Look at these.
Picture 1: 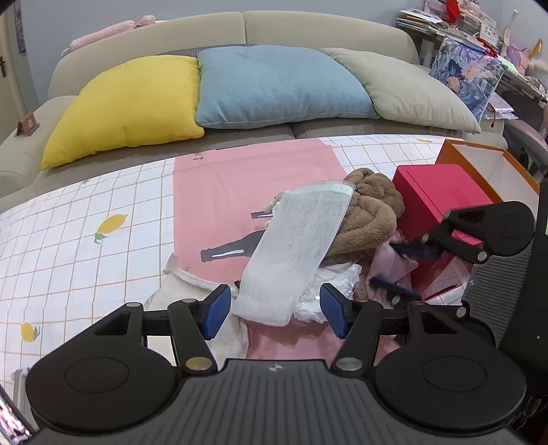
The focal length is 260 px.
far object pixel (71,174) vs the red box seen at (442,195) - pixel (71,174)
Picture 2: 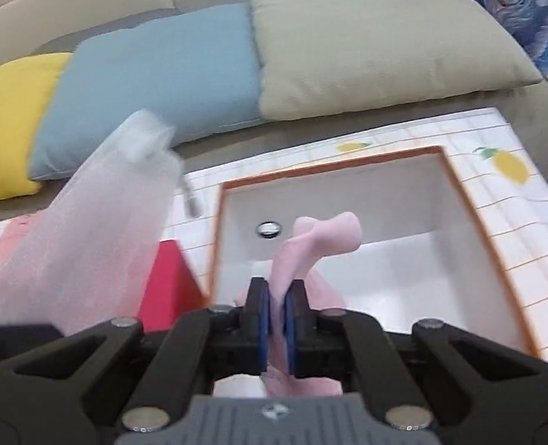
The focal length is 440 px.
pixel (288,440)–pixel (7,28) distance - 60.1 inches
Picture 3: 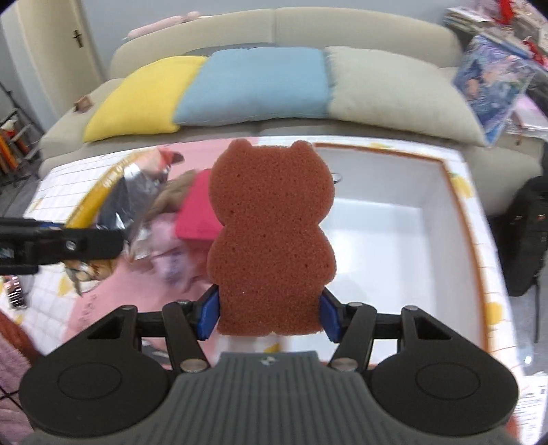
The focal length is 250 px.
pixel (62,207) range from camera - 20.8 inches
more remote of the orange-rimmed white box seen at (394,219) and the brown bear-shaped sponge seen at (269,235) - the orange-rimmed white box
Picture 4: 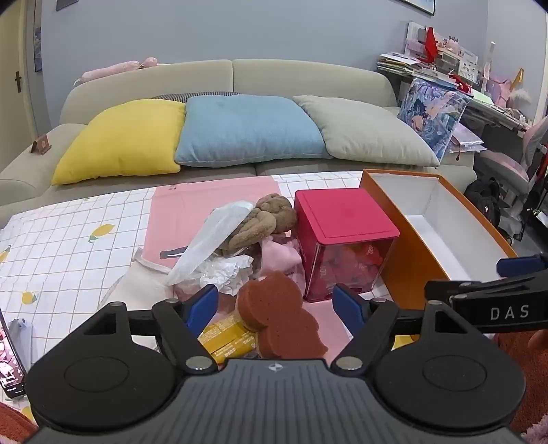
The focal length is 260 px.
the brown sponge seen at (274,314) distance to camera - 10.3 inches
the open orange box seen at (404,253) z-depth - 13.1 inches
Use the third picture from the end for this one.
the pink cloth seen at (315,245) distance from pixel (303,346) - 1.9 inches
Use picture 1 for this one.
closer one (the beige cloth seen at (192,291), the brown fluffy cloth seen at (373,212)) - the brown fluffy cloth
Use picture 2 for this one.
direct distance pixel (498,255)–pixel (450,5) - 22.1 inches
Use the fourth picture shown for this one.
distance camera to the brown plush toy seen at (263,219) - 12.6 inches
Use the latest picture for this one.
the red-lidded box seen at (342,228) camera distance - 11.9 inches
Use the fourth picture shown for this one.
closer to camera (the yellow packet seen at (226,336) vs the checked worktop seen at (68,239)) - the yellow packet
